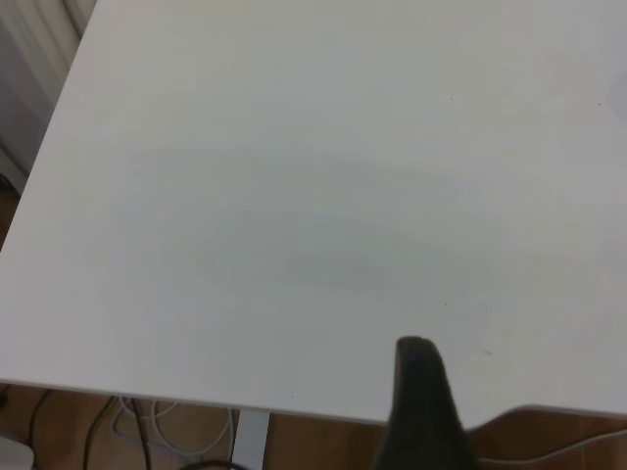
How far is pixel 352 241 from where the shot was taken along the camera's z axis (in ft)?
1.728

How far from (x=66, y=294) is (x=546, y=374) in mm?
398

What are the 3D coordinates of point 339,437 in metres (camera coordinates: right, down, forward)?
(0.043, 0.442, 1.365)

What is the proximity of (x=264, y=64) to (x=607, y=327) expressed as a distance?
1.338ft

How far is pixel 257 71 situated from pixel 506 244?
0.304 meters

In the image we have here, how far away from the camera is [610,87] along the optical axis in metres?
0.589

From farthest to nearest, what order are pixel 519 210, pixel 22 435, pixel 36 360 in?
pixel 22 435, pixel 519 210, pixel 36 360

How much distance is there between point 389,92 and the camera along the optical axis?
1.967 ft

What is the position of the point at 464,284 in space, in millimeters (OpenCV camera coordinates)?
(121, 35, 504)

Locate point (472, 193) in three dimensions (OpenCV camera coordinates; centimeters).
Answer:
(13.7, -4.4, 54.3)

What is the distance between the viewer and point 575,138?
56.4cm

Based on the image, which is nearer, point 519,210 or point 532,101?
point 519,210

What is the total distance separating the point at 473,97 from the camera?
591 millimetres

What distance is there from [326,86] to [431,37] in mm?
125

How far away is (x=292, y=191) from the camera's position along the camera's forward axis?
1.814ft

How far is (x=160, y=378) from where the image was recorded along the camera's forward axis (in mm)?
478

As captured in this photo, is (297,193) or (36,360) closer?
(36,360)

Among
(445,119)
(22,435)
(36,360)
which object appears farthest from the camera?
(22,435)

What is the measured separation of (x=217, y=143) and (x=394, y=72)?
0.193 m

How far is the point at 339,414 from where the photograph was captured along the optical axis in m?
0.461

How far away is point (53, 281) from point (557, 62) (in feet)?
1.710

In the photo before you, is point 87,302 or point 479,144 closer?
point 87,302

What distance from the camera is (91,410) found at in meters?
1.444
